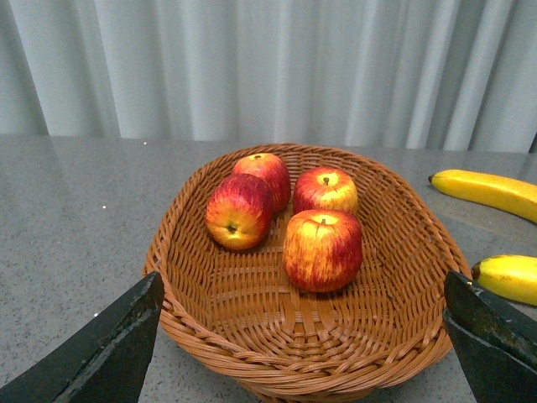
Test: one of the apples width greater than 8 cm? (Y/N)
N
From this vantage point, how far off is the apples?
25.6 cm
